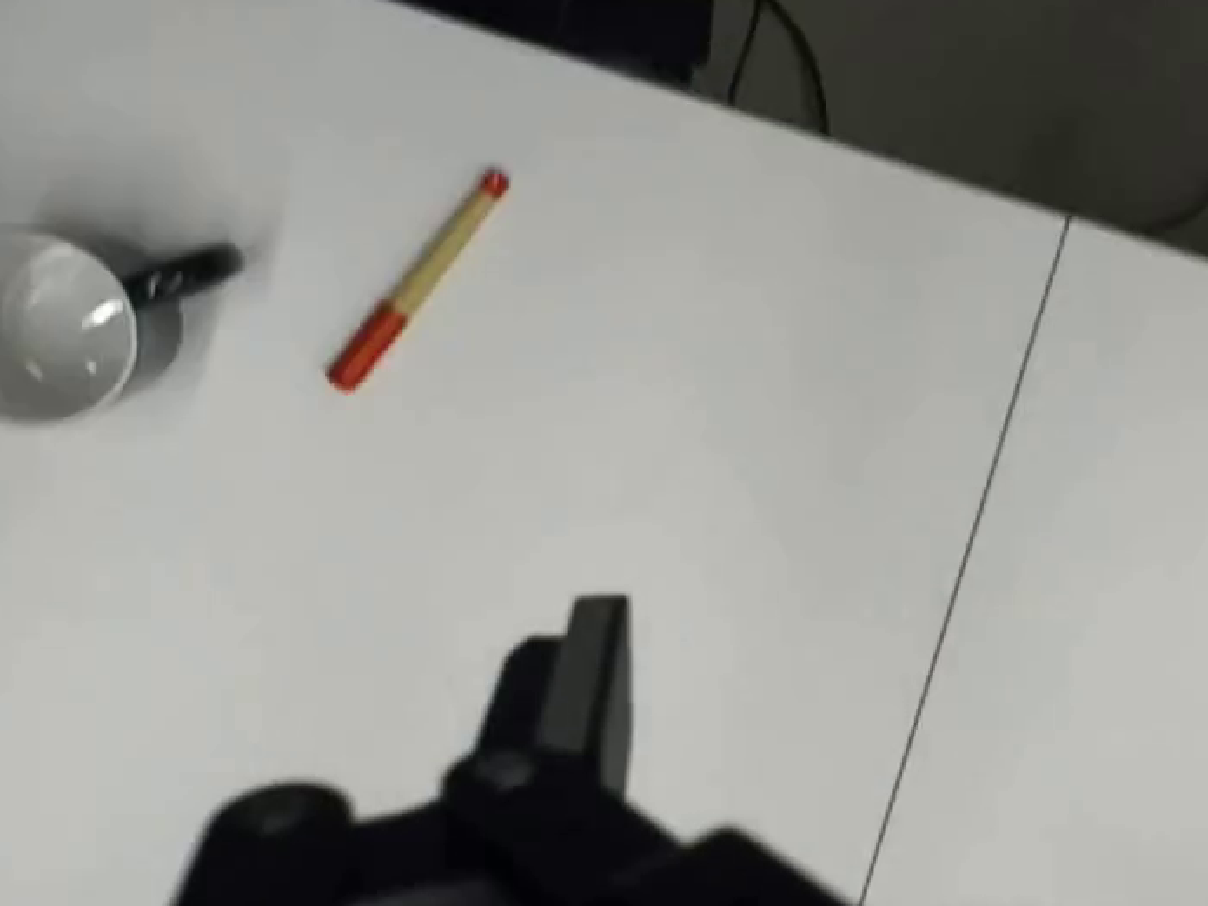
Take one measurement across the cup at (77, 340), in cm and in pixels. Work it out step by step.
True size ≈ 8.1 cm
Edges: (72, 418), (85, 248)
Apparent size = √((85 - 72)² + (418 - 248)²) = 170 px
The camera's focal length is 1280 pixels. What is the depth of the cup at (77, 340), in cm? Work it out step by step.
Distance = focal length · true size / apparent size = 1280 · 8.1 / 170 = 61.0 cm
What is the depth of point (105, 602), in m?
0.626
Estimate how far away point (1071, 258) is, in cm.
69.8
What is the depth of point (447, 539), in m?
0.655
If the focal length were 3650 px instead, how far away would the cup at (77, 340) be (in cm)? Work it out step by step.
Distance = focal length · true size / apparent size = 3650 · 8.1 / 170 = 173.9 cm
